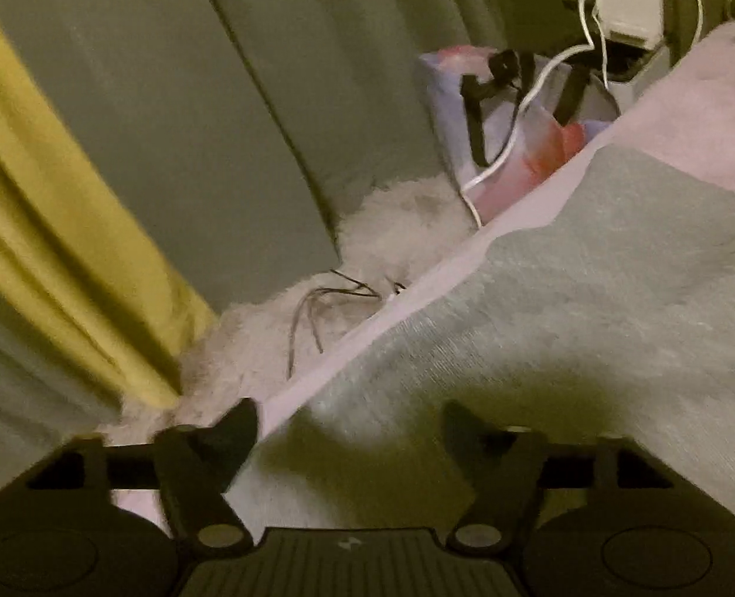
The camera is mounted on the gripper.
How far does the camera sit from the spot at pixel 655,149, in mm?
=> Roughly 199 mm
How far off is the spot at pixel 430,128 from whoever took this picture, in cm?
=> Roughly 93.4 cm
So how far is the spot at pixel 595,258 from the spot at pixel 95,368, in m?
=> Roughly 0.938 m
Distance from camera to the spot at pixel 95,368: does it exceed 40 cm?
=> Yes
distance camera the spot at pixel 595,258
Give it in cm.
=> Roughly 17.5 cm
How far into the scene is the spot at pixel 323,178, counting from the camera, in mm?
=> Roughly 886 mm
